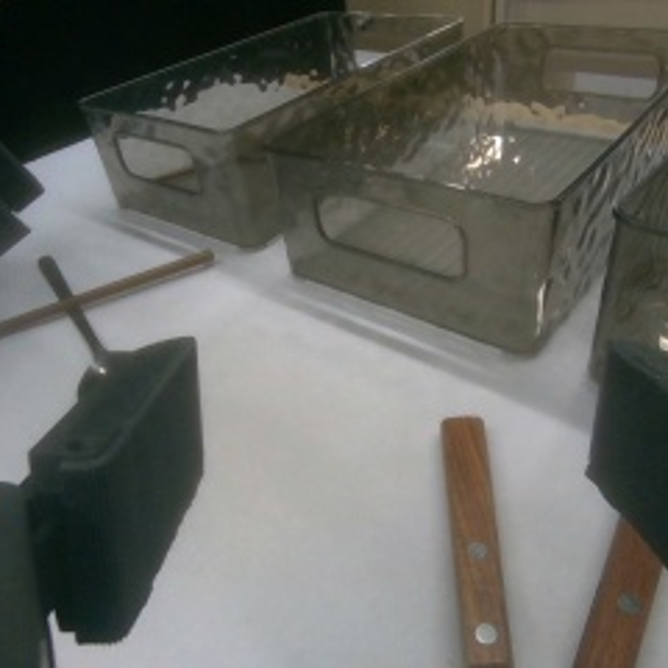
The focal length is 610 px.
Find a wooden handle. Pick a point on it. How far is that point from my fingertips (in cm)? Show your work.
Where the fingertips would meet: pixel (389, 369), depth ≈ 11.2 cm
Wooden handle: pixel (463, 432), depth ≈ 22.9 cm
Ahead = object depth - fingertip depth = 22.9 - 11.2 = 11.7 cm
Right of the fingertips ≈ 3.7 cm
Down from the fingertips ≈ 3.1 cm
Total distance = √(ahead² + right² + down²) = √(11.7² + 3.7² + 3.1²) = 12.7 cm
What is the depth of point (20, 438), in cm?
27.0
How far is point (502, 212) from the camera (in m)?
0.233
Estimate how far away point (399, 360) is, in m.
0.281
